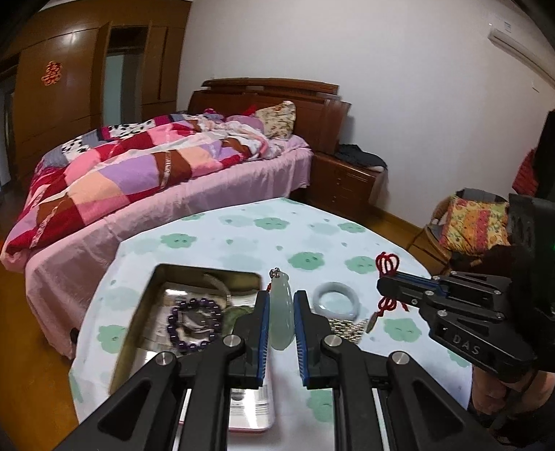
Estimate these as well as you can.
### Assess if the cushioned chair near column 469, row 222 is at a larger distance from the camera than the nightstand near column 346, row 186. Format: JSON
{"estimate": false}

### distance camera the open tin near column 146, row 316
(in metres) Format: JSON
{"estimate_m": 0.231}

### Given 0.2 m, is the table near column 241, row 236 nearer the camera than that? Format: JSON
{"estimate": false}

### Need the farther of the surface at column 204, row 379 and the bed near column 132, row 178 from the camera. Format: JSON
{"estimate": "bed near column 132, row 178"}

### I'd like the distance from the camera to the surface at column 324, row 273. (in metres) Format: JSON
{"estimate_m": 0.363}

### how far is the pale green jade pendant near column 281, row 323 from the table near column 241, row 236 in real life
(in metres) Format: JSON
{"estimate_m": 0.312}

